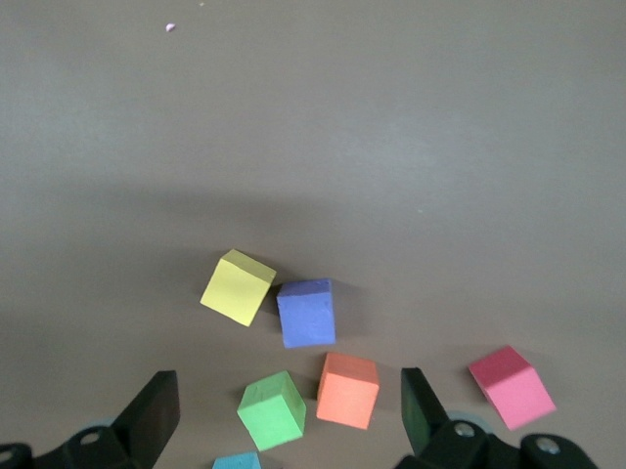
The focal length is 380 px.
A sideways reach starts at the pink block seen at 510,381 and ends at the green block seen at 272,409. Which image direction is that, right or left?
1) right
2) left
2
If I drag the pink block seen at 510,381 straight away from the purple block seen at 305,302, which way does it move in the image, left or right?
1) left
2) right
2
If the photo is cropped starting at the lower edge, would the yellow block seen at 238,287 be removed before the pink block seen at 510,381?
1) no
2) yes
1
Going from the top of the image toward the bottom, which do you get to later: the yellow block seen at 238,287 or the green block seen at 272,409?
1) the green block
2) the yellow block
1
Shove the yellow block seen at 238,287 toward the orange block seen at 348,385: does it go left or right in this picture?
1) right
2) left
1
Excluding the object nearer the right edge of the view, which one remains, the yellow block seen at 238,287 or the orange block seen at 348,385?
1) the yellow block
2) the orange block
1
